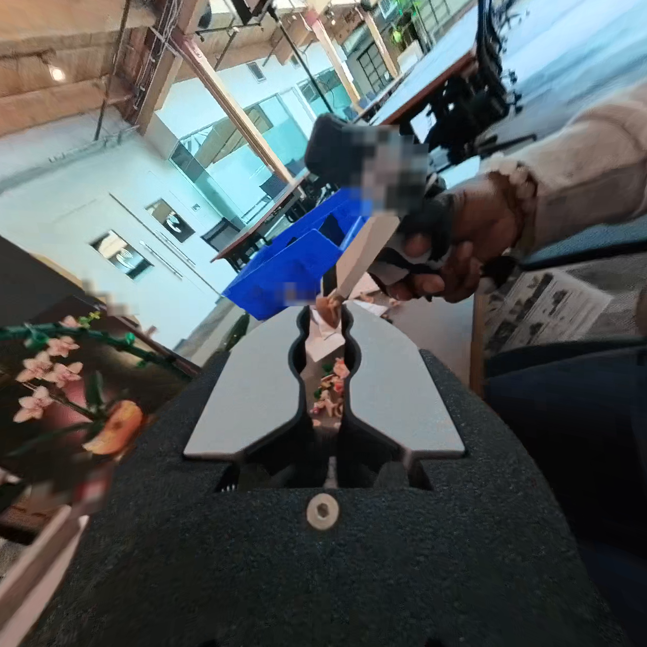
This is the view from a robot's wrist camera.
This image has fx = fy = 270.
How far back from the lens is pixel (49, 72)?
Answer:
331 cm
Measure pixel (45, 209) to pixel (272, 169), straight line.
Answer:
324 cm
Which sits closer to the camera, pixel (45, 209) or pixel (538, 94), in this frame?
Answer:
Pixel (538, 94)
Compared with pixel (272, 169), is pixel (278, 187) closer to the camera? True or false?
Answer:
True
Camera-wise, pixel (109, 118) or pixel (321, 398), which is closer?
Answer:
Pixel (321, 398)
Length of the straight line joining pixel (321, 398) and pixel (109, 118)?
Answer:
640 cm
